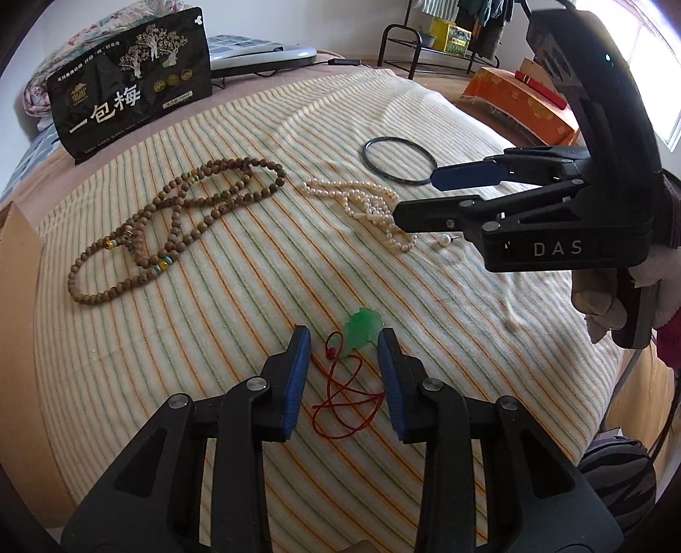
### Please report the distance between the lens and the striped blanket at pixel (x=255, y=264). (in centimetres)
14.3cm

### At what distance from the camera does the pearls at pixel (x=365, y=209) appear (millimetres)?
177mm

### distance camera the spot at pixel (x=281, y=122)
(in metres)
0.227m

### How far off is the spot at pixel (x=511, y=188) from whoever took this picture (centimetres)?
22.3cm

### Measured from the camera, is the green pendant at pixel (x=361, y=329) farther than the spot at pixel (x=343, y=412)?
Yes

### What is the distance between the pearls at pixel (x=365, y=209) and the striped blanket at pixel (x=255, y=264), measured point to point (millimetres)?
83mm

